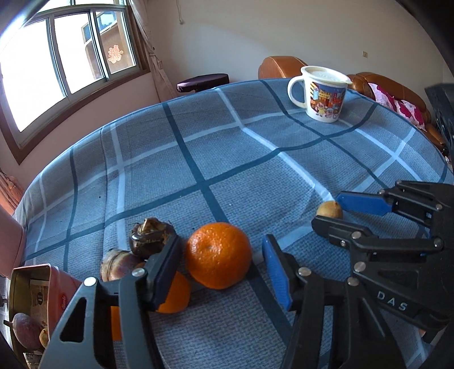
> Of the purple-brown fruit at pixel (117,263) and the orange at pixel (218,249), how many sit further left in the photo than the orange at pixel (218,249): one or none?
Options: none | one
one
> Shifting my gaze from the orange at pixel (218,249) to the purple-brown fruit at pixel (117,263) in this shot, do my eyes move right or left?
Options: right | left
left
